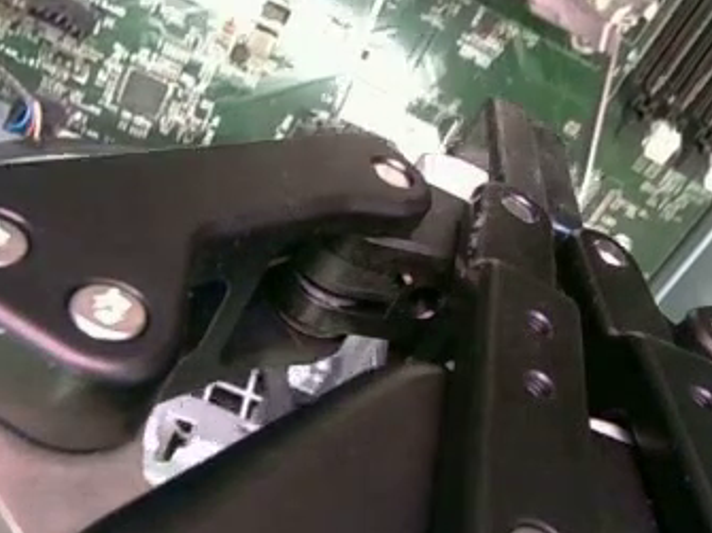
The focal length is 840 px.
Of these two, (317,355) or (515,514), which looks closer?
(515,514)

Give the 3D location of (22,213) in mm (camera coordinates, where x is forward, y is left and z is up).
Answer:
(77, 29, 5)

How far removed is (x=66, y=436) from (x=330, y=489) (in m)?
0.021

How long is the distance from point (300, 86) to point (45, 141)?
7.2cm

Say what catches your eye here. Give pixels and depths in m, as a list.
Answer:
- green motherboard [134, 13]: 0.230 m

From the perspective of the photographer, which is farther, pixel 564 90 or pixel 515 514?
pixel 564 90

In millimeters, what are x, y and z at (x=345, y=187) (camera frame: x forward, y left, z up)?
(105, 1, 10)

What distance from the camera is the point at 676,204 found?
0.814 ft

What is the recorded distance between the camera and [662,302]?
0.257 m

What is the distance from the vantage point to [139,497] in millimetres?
66

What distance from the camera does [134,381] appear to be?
0.070 m

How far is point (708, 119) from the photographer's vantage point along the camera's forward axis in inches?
8.87

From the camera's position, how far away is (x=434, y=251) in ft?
0.366

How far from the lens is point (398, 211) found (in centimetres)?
10.9

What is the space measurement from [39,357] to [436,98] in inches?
7.22

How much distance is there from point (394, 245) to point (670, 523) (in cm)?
4.6

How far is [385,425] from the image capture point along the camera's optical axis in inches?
3.12

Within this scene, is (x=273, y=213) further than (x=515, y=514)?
Yes
